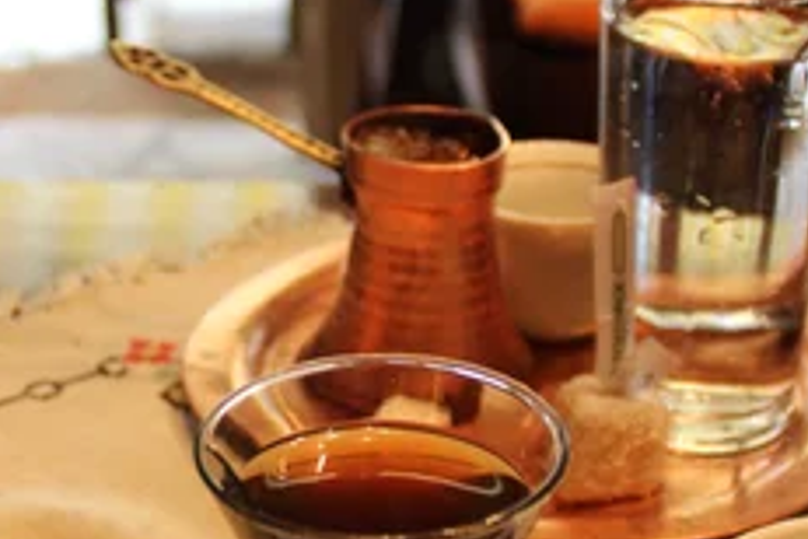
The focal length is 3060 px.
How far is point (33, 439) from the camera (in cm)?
75.3
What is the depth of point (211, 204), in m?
0.90
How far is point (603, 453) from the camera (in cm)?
70.6
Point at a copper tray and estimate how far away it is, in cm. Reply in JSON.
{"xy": [596, 526], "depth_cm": 70.3}
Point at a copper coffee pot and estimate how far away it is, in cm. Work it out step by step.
Location: (397, 222)
Edges: (124, 43), (529, 372)
Apparent span = sqrt((529 - 124)^2 + (372 - 43)^2) = 522 px
Physical span: about 12.5 cm
Depth = focal length * physical span / apparent span = 3060 * 12.5 / 522 = 73.3 cm
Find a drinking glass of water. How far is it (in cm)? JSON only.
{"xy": [718, 169], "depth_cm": 73.6}
